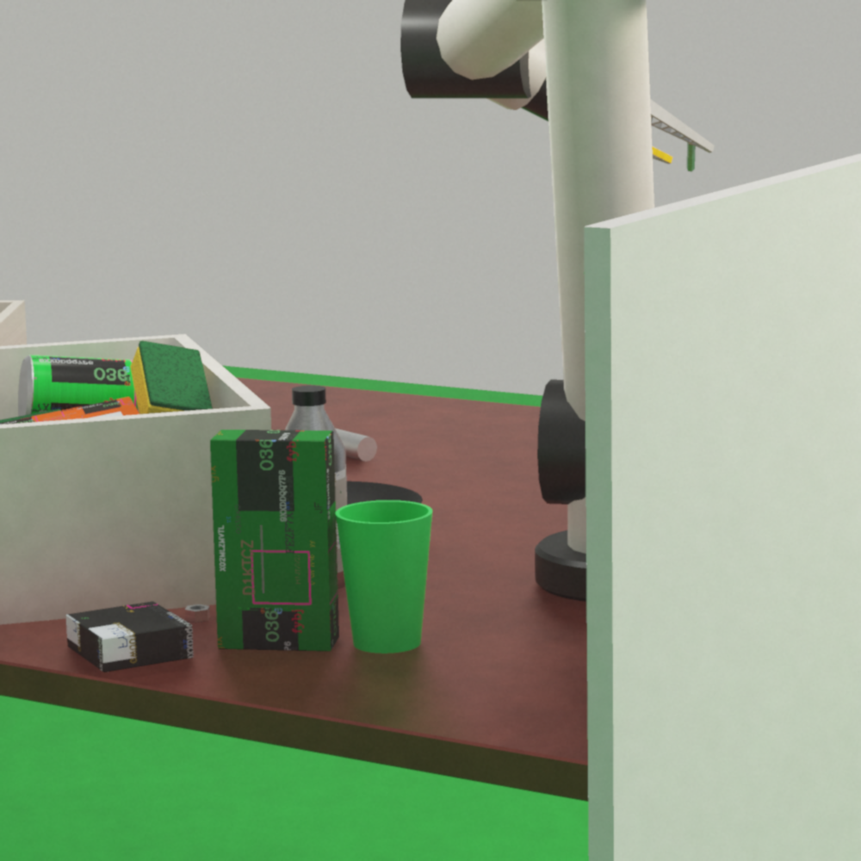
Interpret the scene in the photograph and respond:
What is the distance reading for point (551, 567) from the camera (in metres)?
2.28

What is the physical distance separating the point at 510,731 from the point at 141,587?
0.46 m

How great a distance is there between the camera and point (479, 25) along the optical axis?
7.818 feet

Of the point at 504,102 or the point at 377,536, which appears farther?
the point at 504,102

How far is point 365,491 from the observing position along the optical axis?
261.6 cm

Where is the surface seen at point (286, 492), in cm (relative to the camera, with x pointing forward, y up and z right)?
(211.2, -5.0, -11.6)

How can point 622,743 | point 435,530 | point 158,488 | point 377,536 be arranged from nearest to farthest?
1. point 622,743
2. point 377,536
3. point 158,488
4. point 435,530

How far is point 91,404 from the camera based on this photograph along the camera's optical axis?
2503mm

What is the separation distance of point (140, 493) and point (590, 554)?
0.56 meters

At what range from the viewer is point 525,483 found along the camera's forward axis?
2.71 m

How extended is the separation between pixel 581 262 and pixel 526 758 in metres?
0.49

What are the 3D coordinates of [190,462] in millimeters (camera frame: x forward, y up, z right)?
(2250, -28, -205)

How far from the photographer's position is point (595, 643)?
1.82m

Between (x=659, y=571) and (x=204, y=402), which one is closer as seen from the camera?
(x=659, y=571)

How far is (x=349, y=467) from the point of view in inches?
110.34

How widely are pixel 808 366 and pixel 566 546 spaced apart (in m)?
0.34

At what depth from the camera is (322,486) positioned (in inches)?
82.95
